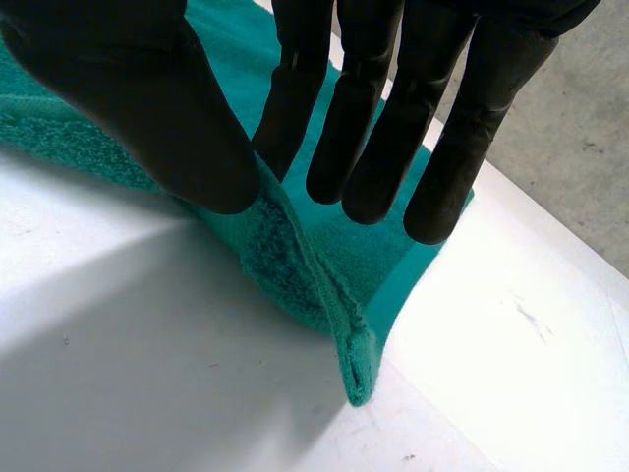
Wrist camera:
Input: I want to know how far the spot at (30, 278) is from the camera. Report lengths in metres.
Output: 0.127 metres
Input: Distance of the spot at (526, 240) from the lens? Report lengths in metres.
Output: 0.435 metres
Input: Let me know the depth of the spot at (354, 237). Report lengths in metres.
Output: 0.241 metres
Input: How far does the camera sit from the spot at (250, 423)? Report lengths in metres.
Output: 0.132 metres
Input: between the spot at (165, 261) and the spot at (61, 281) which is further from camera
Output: the spot at (165, 261)
